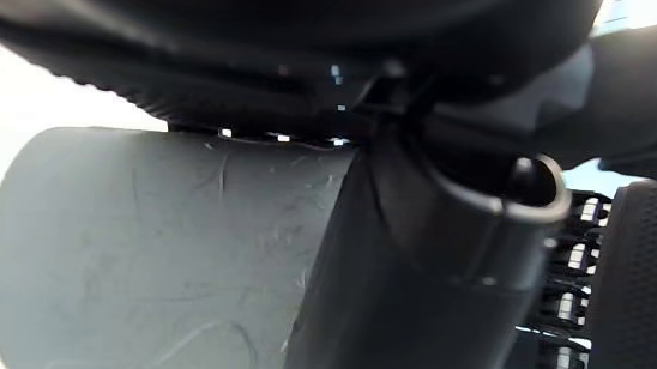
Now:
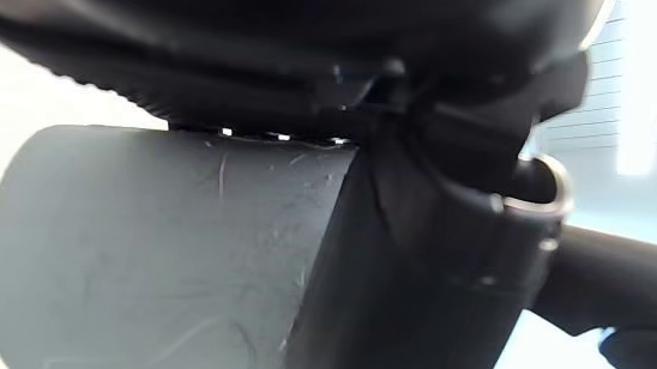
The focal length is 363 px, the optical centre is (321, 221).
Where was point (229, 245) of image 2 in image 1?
moved
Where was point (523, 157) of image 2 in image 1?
on the gripper
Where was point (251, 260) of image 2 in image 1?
moved
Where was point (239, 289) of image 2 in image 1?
moved
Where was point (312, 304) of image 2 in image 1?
on the gripper
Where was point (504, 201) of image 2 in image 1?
on the gripper
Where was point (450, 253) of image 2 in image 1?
on the gripper
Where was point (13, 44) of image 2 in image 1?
on the gripper
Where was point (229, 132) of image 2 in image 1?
on the gripper
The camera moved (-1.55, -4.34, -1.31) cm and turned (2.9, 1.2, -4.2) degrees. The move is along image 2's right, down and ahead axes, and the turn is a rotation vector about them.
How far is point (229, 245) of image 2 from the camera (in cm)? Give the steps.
In image 1: it moved, so can't triangulate
Depth by eye: about 7.4 cm
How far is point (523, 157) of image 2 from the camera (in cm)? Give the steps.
In image 1: it moves with the camera, so can't triangulate
Depth by eye: about 5.2 cm
